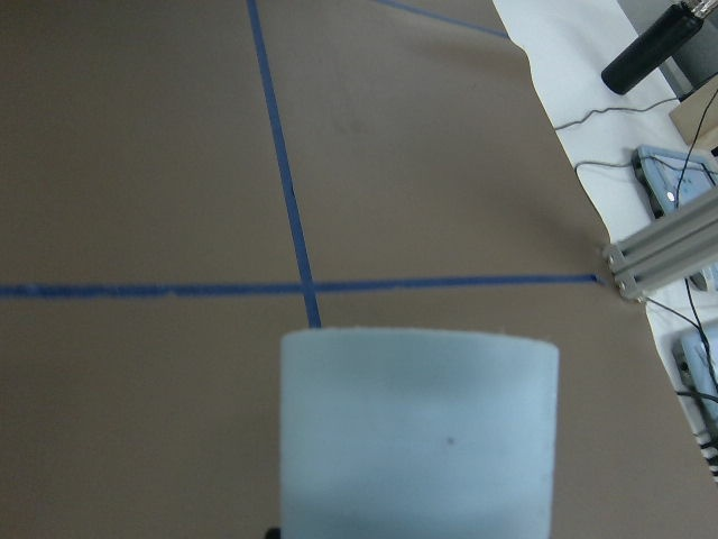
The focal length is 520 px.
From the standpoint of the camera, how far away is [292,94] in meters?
0.503

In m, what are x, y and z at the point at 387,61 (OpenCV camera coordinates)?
(0.031, -0.238, 0.598)

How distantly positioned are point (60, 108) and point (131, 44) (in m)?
0.098

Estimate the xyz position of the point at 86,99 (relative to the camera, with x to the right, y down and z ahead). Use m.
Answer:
(-0.211, -0.130, 0.400)

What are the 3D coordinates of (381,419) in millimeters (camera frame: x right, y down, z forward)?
(3, 24, 82)

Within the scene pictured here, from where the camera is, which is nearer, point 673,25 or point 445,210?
point 445,210

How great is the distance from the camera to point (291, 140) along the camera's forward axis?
18.65 inches

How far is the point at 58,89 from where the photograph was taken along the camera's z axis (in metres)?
0.393

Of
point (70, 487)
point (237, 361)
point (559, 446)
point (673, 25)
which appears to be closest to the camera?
point (70, 487)

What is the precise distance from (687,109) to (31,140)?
1.213 m

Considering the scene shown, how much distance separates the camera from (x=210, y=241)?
15.36 inches

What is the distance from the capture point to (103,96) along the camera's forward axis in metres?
0.408

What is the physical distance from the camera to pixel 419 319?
443 millimetres

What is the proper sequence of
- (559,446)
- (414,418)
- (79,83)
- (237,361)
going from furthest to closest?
(559,446) > (79,83) > (237,361) > (414,418)

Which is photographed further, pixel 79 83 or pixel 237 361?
pixel 79 83

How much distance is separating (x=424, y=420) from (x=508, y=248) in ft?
1.575

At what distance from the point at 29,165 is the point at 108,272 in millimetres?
95

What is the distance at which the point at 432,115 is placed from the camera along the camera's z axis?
58.6 centimetres

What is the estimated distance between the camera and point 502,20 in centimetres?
77.0

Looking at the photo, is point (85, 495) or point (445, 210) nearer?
point (85, 495)

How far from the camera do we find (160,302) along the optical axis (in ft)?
1.157

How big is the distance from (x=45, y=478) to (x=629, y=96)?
1.202m
